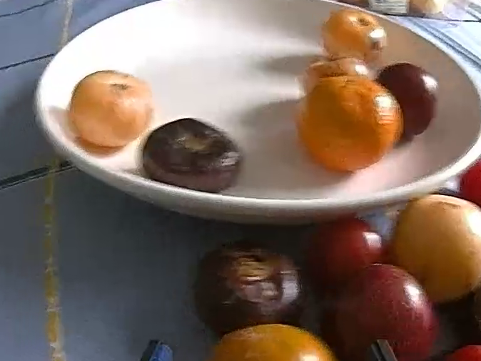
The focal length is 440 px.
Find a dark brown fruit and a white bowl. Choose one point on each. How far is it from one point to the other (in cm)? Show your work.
Dark brown fruit: at (186, 152), depth ~ 17.6 cm
White bowl: at (222, 59), depth ~ 29.2 cm
Offset in the image plane ~ 9.1 cm
Depth offset = 29.2 - 17.6 = 11.6 cm
Straight-line distance = sqrt(offset in the image plane**2 + depth offset**2) = sqrt(9.1**2 + 11.6**2) = 14.7 cm
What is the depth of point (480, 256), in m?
0.153
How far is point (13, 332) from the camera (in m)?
0.150
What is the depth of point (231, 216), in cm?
16.0
